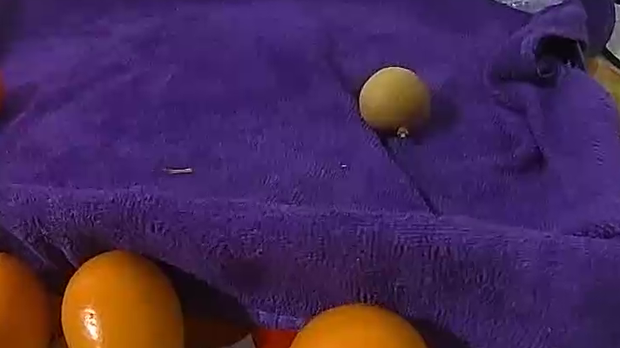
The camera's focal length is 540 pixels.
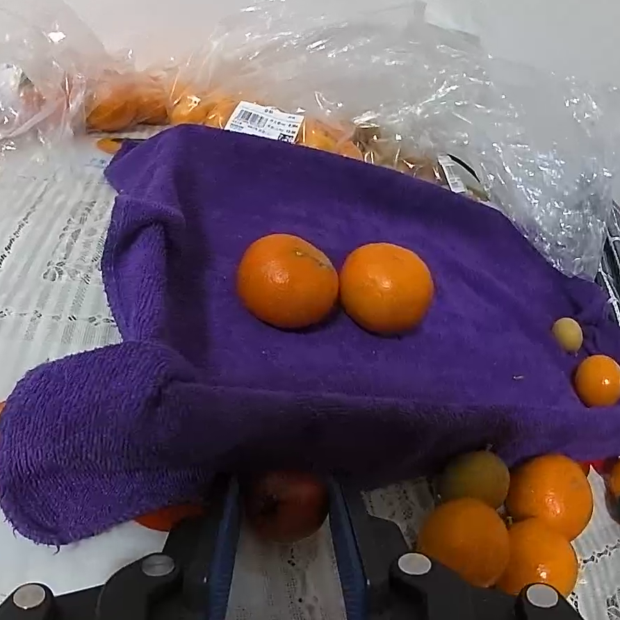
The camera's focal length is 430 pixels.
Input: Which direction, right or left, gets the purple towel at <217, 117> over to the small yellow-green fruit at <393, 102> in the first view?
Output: Right
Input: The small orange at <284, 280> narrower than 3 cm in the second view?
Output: No
